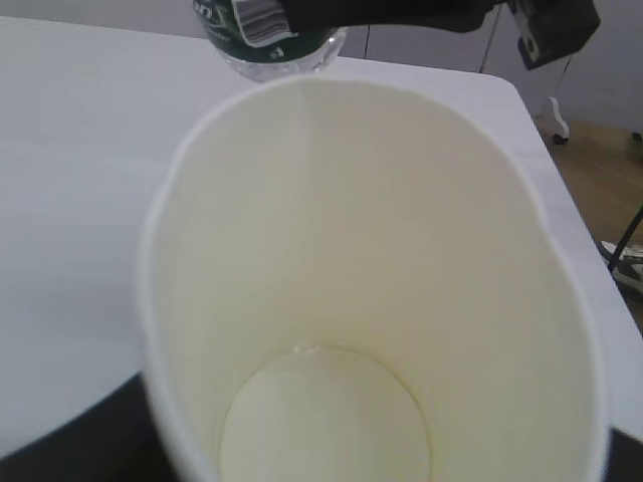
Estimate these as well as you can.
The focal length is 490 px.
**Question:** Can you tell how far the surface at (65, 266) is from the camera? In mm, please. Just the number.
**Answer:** 257

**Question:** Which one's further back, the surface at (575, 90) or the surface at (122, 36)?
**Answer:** surface at (575, 90)

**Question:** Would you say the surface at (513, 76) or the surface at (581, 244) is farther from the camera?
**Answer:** surface at (513, 76)

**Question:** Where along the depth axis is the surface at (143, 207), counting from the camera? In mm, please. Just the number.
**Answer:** 301

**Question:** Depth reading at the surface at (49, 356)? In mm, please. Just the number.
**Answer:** 214

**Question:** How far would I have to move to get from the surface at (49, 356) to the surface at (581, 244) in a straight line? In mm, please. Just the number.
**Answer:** 294

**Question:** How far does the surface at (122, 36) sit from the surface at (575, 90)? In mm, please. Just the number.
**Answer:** 1966

